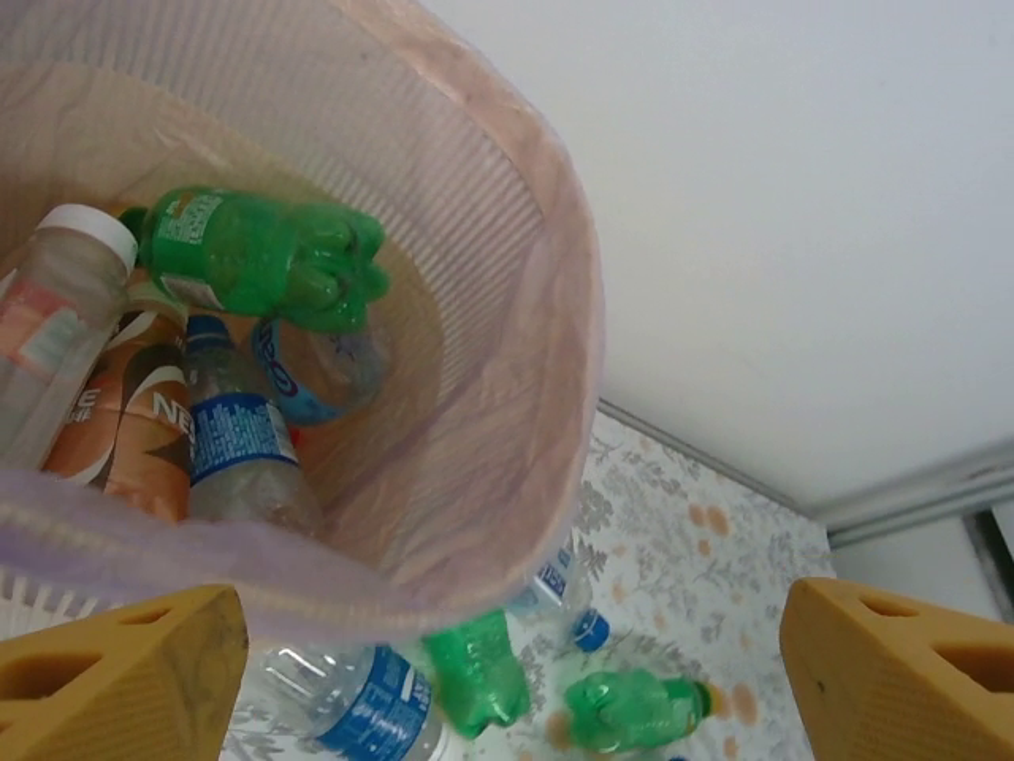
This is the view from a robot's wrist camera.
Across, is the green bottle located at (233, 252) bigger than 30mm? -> Yes
